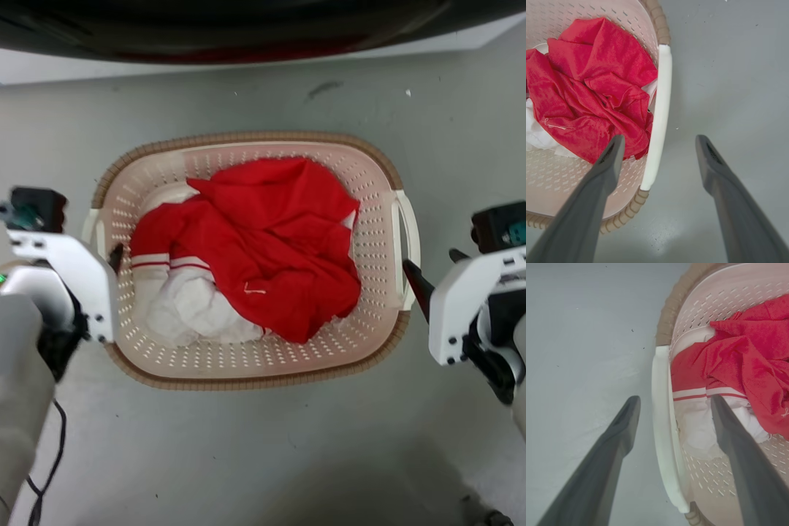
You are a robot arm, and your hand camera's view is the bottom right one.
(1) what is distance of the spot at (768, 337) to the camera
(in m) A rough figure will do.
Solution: 0.22
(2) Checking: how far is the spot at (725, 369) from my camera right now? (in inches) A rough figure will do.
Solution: 9
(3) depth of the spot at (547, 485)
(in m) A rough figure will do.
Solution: 0.33
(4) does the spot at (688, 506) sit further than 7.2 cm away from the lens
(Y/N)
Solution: Y
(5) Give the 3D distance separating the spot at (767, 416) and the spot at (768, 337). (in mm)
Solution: 107
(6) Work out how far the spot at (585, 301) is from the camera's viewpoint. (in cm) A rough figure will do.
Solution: 29
